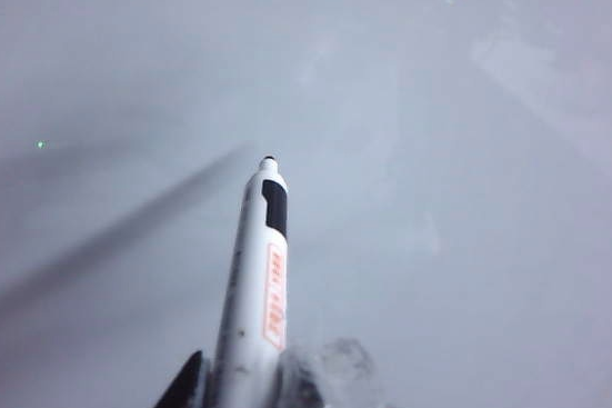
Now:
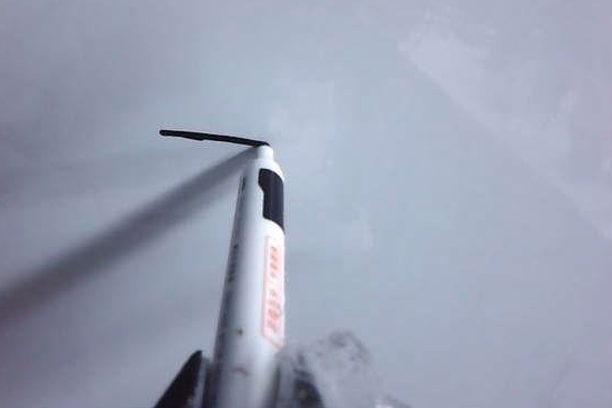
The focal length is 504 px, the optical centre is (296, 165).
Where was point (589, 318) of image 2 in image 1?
out of view
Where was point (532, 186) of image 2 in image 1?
[595, 198]
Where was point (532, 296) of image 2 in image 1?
[599, 295]
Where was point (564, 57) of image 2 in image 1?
out of view
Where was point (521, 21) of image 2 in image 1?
[580, 62]
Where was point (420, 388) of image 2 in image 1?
[496, 376]
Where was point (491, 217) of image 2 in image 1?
[559, 225]
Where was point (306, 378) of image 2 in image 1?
on the gripper
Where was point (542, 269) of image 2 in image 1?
[607, 272]
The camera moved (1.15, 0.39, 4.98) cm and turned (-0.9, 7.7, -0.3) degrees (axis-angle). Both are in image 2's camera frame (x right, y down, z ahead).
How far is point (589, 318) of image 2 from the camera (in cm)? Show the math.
Same point in image 1: out of view, so can't triangulate
Estimated depth ≈ 24.1 cm
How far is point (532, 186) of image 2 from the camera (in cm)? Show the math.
Same point in image 1: (595, 198)
Lens distortion: small
Corrected for the turn = (595, 198) rotated by (0.9, -7.7, 0.3) degrees = (509, 189)
Disparity in x = 509 - 532 = -23 px
Pixels from centre = 509 - 296 = 213 px
Depth = (focal length * move right - pixels from centre * move ahead) / disparity = (504 * 1.15 - 213 * 4.98) / (-23) = (579.6 - 1060.74) / (-23) = -481.14 / (-23) = 20.9 cm
